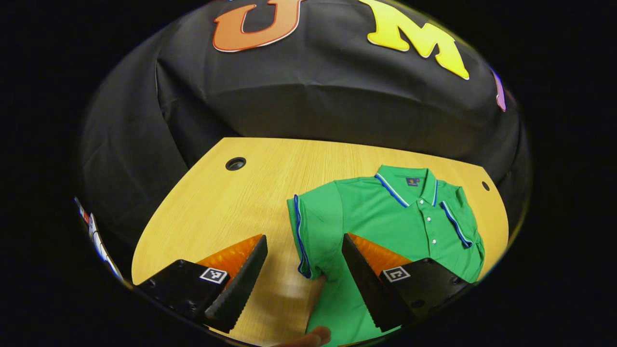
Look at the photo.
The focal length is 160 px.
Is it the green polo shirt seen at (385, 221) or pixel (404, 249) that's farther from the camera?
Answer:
green polo shirt seen at (385, 221)
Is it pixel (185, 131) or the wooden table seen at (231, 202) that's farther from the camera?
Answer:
pixel (185, 131)
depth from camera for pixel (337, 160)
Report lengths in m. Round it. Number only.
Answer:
0.36
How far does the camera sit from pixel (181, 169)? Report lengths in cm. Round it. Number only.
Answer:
47
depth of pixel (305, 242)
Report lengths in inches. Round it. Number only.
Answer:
8
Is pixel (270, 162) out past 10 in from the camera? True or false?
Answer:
True
